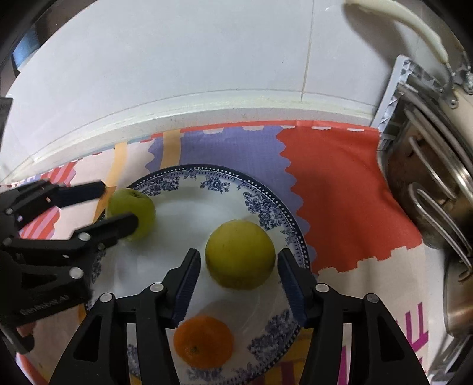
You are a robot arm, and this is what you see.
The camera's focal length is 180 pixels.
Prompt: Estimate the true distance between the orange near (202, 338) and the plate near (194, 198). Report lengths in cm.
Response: Close to 12.8 centimeters.

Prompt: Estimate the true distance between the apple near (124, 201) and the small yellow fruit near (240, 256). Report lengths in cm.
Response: Close to 10.9 centimeters.

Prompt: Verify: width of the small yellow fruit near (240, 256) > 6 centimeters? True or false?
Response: False.

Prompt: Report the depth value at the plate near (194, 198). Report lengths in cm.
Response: About 17.8 centimeters.

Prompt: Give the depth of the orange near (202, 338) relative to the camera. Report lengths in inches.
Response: Somewhere near 3.5 inches.

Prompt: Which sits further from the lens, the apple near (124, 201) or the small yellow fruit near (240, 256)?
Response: The apple sits farther back.

